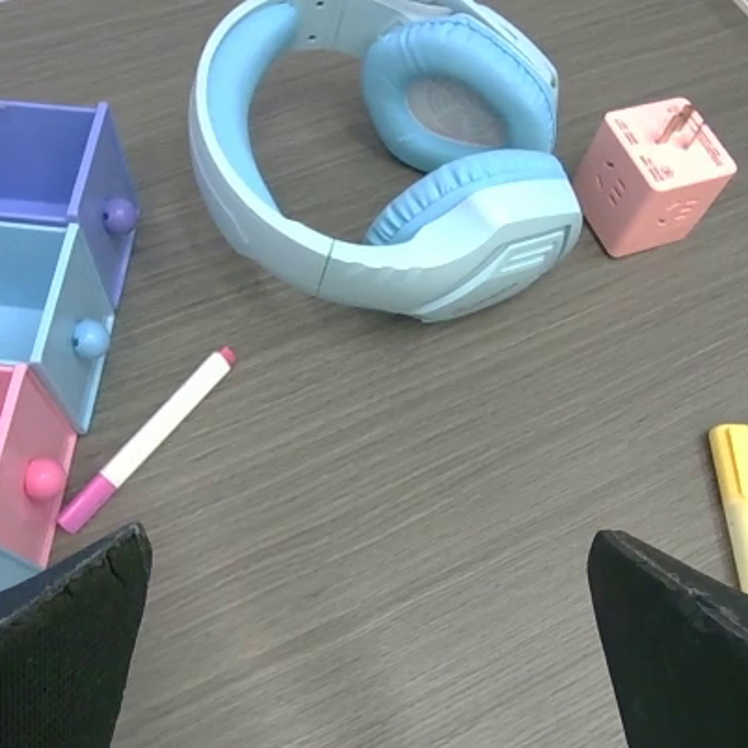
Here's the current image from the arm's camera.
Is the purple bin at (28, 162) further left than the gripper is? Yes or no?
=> yes
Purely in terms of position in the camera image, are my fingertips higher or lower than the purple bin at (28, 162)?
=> lower
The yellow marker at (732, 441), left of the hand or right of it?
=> right
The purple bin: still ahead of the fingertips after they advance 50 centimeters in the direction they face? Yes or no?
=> no
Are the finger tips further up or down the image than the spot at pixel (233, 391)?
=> down
